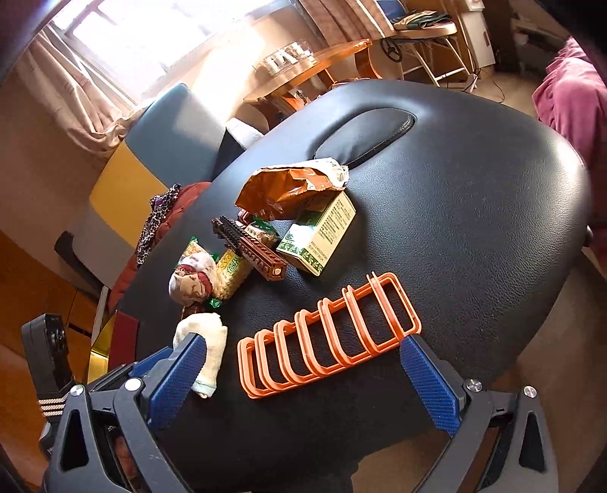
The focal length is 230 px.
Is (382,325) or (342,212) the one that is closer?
(382,325)

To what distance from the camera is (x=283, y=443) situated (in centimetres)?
13.8

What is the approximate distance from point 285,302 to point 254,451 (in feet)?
0.45

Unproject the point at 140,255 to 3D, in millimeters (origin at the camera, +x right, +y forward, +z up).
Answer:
(-611, 726, 41)

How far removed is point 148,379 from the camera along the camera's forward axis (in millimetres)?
66

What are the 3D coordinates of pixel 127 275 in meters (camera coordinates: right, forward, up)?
(-0.832, 0.881, -0.048)

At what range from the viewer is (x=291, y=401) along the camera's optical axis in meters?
0.15

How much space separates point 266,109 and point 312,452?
137.1cm

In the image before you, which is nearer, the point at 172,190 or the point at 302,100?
the point at 172,190

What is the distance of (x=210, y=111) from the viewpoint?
787 mm

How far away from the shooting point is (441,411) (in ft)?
0.20

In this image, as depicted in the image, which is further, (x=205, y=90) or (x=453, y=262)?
(x=205, y=90)

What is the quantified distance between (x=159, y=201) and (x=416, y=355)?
0.86 m

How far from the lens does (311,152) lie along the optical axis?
0.32 metres

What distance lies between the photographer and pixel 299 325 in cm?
16.4

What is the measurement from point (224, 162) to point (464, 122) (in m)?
0.96

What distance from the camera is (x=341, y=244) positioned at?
0.20m

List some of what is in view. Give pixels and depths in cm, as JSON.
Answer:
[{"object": "orange plastic rack", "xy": [329, 333], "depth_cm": 14.7}, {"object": "green box", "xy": [322, 235], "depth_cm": 18.7}]
